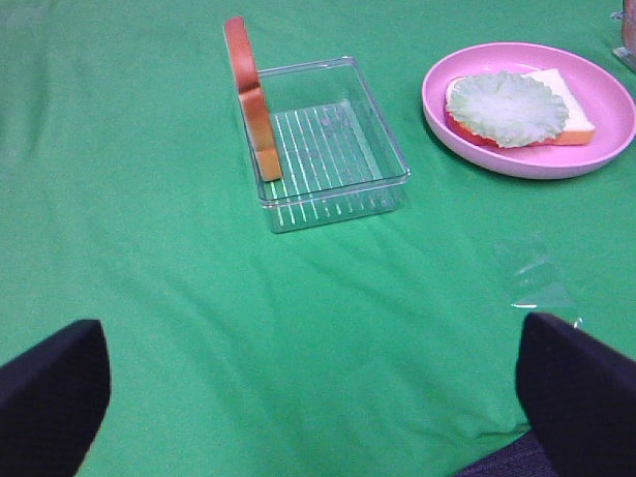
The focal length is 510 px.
I'd like the distance from the camera to the standing bread at (246, 96).
A: 67 cm B: 27 cm C: 42 cm
Answer:
C
What's the distance from my viewpoint to the surface at (310, 63)?
A: 25 cm B: 5 cm C: 54 cm D: 12 cm
Answer:
C
Depth to the surface at (482, 72), please.
A: 14 cm B: 28 cm C: 59 cm D: 7 cm
Answer:
C
Is the surface at (351, 201) farther from the camera than the surface at (93, 96), or is it the other way around?
A: the surface at (93, 96) B: the surface at (351, 201)
Answer:
A
Report the depth value at the surface at (146, 124).
A: 18 cm B: 32 cm C: 56 cm D: 100 cm
Answer:
C
How distant is the standing bread at (246, 96) from the surface at (146, 124)?
A: 83 cm B: 40 cm C: 19 cm
Answer:
C
